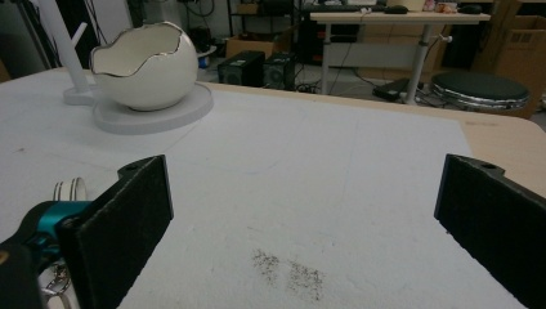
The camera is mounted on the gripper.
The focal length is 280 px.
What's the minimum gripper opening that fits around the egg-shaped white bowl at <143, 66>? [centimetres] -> It's about 12.6 cm across.
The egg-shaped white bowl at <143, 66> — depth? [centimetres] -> Estimated at 32.4 cm.
